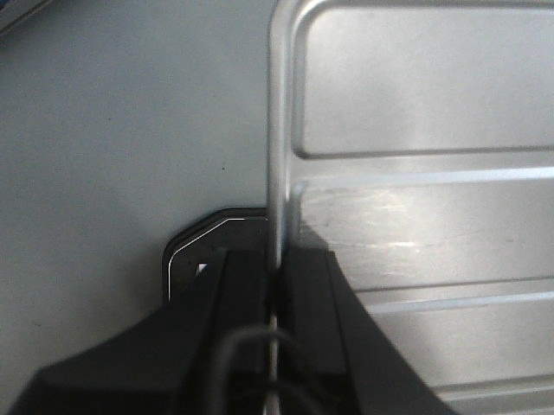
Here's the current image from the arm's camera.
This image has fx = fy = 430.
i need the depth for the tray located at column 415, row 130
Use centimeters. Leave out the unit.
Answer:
12.1
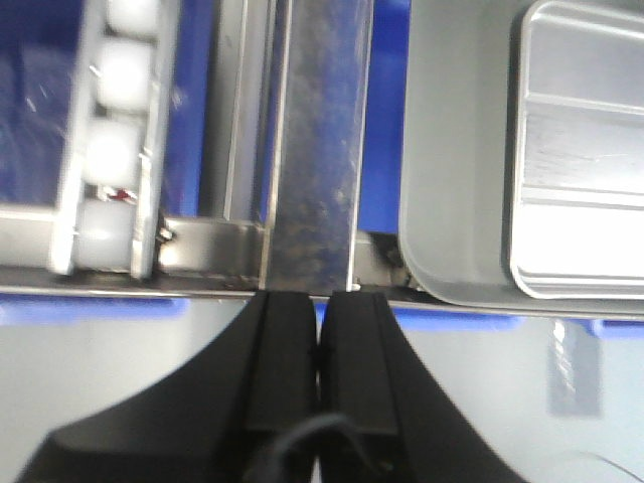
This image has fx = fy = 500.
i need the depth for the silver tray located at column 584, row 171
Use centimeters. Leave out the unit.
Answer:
25.8
